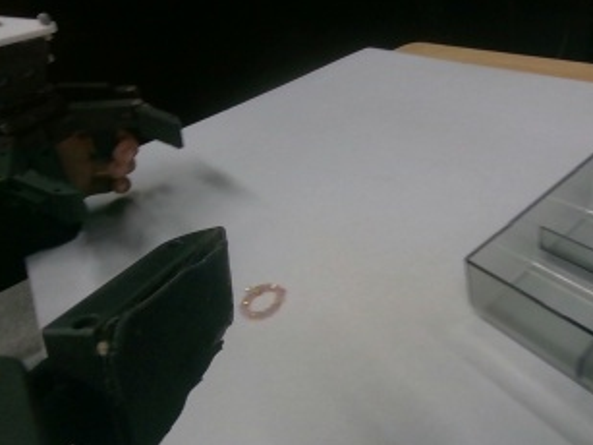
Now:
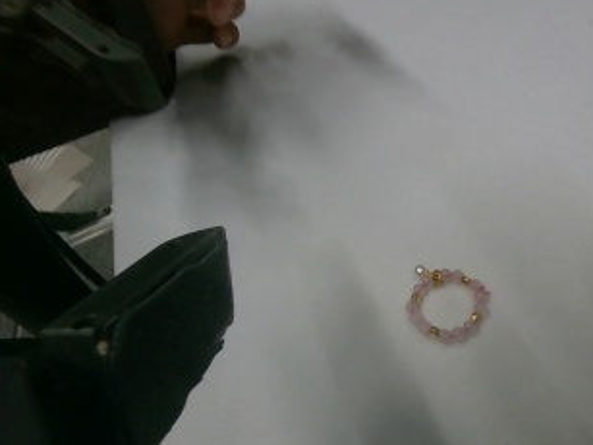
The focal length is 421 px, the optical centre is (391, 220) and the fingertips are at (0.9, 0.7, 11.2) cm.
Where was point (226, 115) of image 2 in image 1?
[126, 233]
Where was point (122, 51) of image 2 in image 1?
[68, 189]
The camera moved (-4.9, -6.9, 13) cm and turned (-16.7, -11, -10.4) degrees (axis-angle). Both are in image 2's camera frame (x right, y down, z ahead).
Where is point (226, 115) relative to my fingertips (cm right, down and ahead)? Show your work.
In image 1: (126, 233)
Lens distortion: small
Without the rotation = (126, 233) rotated by (16.7, 11, 10.4) degrees = (231, 73)
Disparity in y = 73 - 115 = -42 px
Pixels from centre = 73 - 220 = -147 px
Depth = (focal length · move down - pixels from centre · move ahead) / disparity = (421 · (-6.9) - (-147) · 13) / (-42) = (-2904.9 - (-1911)) / (-42) = -993.9 / (-42) = 23.7 cm
Right of the camera = (x - centre x) · depth / focal length = (226 - 391) · 23.7 / 421 = -9.3 cm
Down from the camera = (y - centre y) · depth / focal length = (115 - 220) · 23.7 / 421 = -5.9 cm
From the fingertips = (right, down, depth) - fingertips = (-9.3, -5.9, 23.7) - (0.9, 0.7, 11.2) = (-10.2, -6.6, 12.5) cm
Between the fingers? no
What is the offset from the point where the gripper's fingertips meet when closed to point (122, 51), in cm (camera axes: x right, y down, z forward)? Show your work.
In image 1: (68, 189)
Lens distortion: too large to triangulate
Depth by eye ≈ 12.8 cm
Right of the camera = (x - centre x) · depth / focal length = (122 - 391) · 12.8 / 421 = -8.2 cm
Down from the camera = (y - centre y) · depth / focal length = (51 - 220) · 12.8 / 421 = -5.1 cm
From the fingertips = (right, down, depth) - fingertips = (-8.2, -5.1, 12.8) - (0.9, 0.7, 11.2) = (-9.1, -5.8, 1.6) cm
Between the fingers? no
